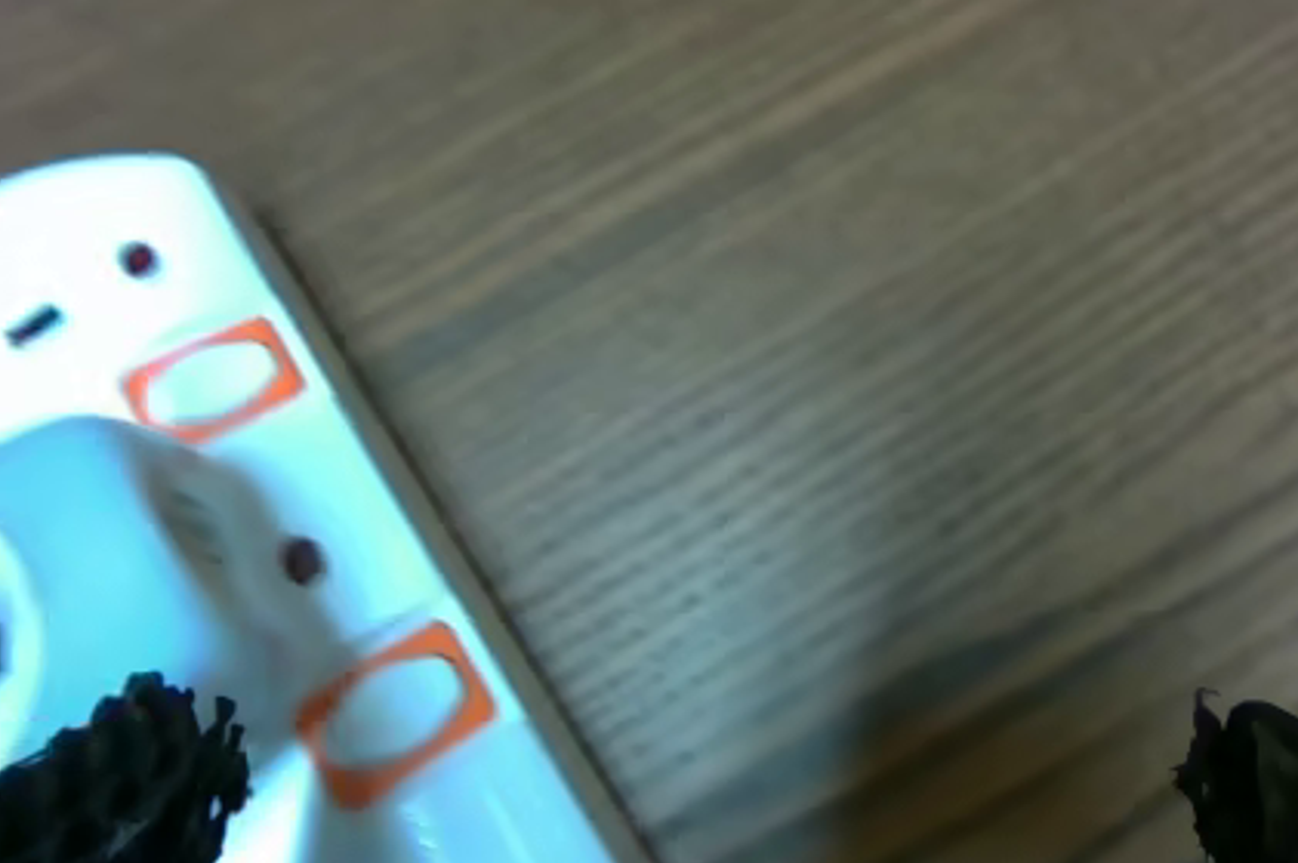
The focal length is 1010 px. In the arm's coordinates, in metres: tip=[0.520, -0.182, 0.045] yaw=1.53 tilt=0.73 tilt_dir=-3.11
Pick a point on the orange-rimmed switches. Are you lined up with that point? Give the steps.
Orange-rimmed switches: at (383, 707)
Spot straight below the gripper: (755, 733)
Gap right in the image ~ -0.046 m
Gap up in the image ~ 0.003 m
Image right, in the arm's axes = (cos(yaw), sin(yaw)) = (cos(1.53), sin(1.53)) = (0.041, 0.999)
Image up, in the arm's axes = (-sin(yaw), cos(yaw)) = (-0.999, 0.041)
Move = gap right * image right + gap up * image up = -0.046 * (0.041, 0.999) + 0.003 * (-0.999, 0.041) = (-0.005, -0.046) m
Goal = tip + move = (0.520, -0.182) + (-0.005, -0.046) = (0.515, -0.228) m
Length of the move = sqrt((-0.005)**2 + (-0.046)**2) = 0.046 m
Lined up (within 0.02 m)? 0.046 >= 0.02, so no
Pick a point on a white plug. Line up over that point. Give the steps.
White plug: at (4, 559)
Spot straight below the gripper: (755, 733)
Gap right in the image ~ -0.072 m
Gap up in the image ~ 0.017 m
Image right, in the arm's axes = (cos(yaw), sin(yaw)) = (cos(1.53), sin(1.53)) = (0.041, 0.999)
Image up, in the arm's axes = (-sin(yaw), cos(yaw)) = (-0.999, 0.041)
Move = gap right * image right + gap up * image up = -0.072 * (0.041, 0.999) + 0.017 * (-0.999, 0.041) = (-0.020, -0.071) m
Goal = tip + move = (0.520, -0.182) + (-0.020, -0.071) = (0.500, -0.253) m
Length of the move = sqrt((-0.020)**2 + (-0.071)**2) = 0.074 m
Lined up before the move (within 0.02 m)? 0.074 >= 0.02, so no
